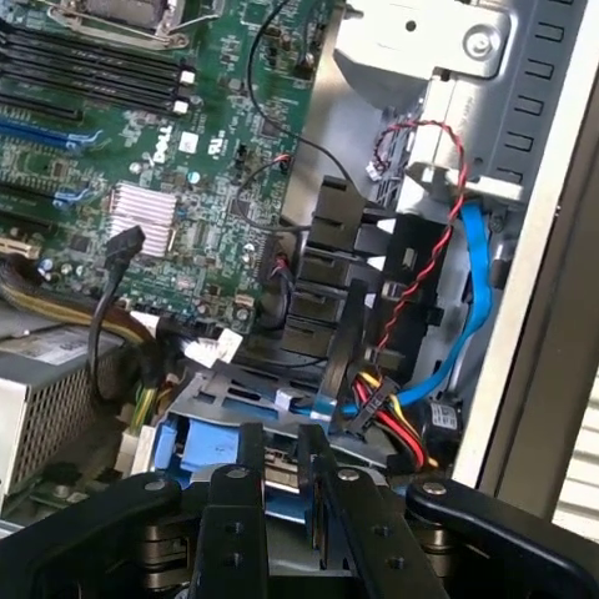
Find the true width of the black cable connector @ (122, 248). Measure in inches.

That'd be about 1.0 in.

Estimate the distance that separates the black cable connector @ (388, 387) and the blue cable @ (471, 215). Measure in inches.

About 3.7 in.

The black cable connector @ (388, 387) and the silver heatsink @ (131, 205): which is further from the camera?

It would be the silver heatsink.

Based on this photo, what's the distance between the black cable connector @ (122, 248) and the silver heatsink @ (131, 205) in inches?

Just about 2.5 in.

